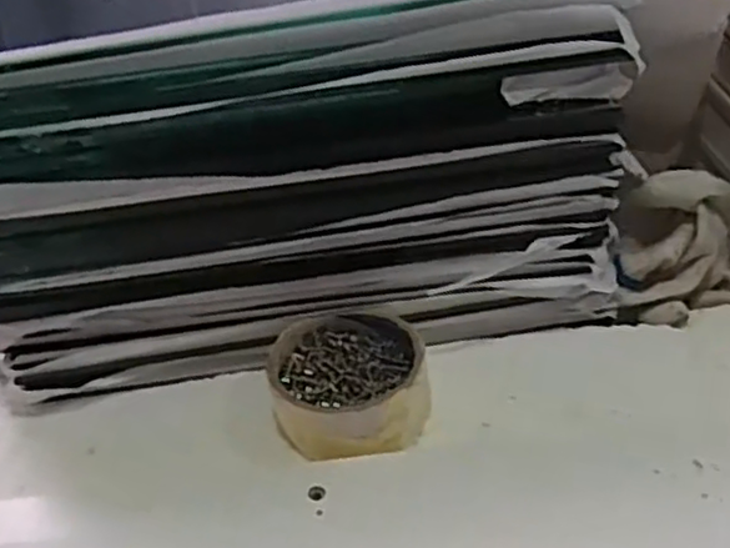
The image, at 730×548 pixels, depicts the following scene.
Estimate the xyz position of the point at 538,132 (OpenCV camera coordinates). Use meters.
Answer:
(0.090, -0.073, 0.430)

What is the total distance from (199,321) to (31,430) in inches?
4.46

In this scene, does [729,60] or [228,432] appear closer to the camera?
[228,432]

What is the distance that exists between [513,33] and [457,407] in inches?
7.96

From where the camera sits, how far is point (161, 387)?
48.7 centimetres

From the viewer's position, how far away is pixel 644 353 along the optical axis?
0.485 metres

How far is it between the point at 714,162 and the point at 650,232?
0.099m

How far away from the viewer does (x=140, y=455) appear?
1.462 feet

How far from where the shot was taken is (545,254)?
0.470 m

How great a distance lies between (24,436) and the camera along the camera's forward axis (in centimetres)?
46.6

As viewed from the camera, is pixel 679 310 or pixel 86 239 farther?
pixel 679 310

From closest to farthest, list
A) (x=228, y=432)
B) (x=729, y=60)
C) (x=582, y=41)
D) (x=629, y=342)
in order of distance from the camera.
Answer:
(x=582, y=41)
(x=228, y=432)
(x=629, y=342)
(x=729, y=60)

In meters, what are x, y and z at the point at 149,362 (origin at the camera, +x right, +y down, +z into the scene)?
(-0.127, 0.052, 0.482)

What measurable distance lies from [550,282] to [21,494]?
311 mm

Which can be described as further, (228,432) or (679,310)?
(679,310)

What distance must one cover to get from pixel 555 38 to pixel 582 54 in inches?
0.72

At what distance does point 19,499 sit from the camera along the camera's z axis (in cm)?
42.0

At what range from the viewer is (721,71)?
57.4 centimetres

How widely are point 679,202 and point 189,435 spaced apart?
1.057 ft

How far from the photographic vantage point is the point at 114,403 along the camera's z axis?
479 mm

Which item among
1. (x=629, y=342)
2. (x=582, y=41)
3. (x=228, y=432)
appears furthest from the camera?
(x=629, y=342)

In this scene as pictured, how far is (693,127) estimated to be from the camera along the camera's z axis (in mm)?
616

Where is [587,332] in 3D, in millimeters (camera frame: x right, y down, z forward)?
(136, 36, 507)
